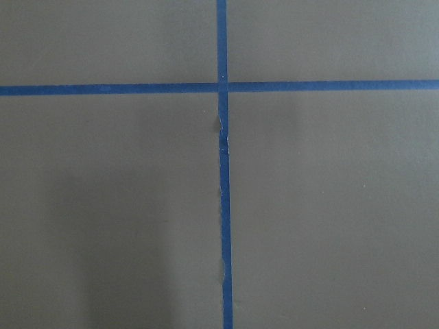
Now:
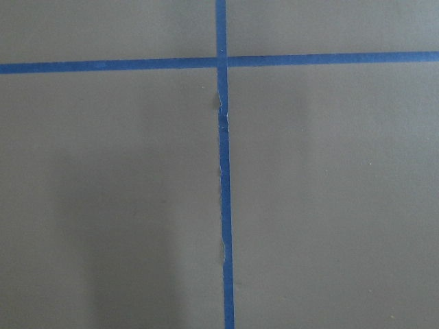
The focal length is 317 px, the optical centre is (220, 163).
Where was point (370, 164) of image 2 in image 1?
[364, 186]
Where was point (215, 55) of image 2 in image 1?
[216, 80]
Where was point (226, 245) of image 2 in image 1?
[226, 264]
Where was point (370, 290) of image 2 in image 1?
[364, 308]
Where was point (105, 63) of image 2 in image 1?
[110, 87]
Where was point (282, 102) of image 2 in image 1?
[280, 126]
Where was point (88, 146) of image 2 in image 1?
[92, 167]
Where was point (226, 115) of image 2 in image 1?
[226, 138]
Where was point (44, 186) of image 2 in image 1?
[48, 206]
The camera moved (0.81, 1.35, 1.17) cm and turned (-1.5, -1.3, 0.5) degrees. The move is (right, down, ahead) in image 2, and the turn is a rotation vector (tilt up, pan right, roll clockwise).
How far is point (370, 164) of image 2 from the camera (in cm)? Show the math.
Same point in image 1: (364, 186)
Lens distortion: small
With the camera's turn undone = (364, 186) rotated by (1.5, 1.3, -0.5) degrees = (373, 177)
Disparity in y = 177 - 164 = 13 px
Pixels from centre = 177 - 163 = 14 px
Depth = (focal length * move down - pixels from centre * move ahead) / disparity = (317 * 1.35 - 14 * 1.17) / 13 = (427.95 - 16.38) / 13 = 411.57 / 13 = 31.7 cm
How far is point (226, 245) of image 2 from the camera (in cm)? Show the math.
Same point in image 1: (226, 264)
Lens distortion: small
With the camera's turn undone = (226, 264) rotated by (1.5, 1.3, -0.5) degrees = (234, 255)
Disparity in y = 255 - 245 = 10 px
Pixels from centre = 255 - 163 = 92 px
Depth = (focal length * move down - pixels from centre * move ahead) / disparity = (317 * 1.35 - 92 * 1.17) / 10 = (427.95 - 107.64) / 10 = 320.31 / 10 = 32.0 cm
